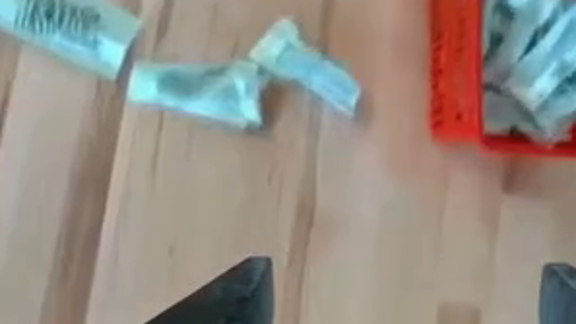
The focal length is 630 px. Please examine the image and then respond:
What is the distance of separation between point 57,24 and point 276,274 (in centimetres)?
14.8

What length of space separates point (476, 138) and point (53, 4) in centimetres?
20.0

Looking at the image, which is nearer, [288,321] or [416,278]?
[288,321]

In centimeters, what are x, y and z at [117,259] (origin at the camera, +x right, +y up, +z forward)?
(-7.3, -4.2, 28.0)

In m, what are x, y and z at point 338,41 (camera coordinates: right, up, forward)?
(0.028, 0.064, 0.335)

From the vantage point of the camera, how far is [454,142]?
35.8cm

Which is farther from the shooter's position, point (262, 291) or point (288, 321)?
point (288, 321)

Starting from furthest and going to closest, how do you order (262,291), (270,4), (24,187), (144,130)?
(270,4) → (144,130) → (24,187) → (262,291)

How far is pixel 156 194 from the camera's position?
11.42 inches

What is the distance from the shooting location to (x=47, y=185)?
27.3cm

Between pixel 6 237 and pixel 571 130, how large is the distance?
298mm

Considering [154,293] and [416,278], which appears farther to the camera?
[416,278]

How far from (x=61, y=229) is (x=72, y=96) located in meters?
0.057

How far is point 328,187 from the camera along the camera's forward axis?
0.323 meters

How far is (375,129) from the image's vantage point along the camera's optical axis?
33.8cm

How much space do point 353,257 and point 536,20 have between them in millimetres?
157

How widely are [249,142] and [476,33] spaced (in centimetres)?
12.3

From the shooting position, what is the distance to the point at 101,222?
0.280 m

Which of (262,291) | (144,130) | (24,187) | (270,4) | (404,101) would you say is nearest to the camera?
(262,291)

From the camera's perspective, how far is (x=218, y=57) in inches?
12.14

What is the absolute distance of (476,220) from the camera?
0.358 meters

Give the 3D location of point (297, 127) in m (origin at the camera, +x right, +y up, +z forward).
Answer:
(0.006, 0.017, 0.320)

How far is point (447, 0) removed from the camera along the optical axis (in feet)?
1.101
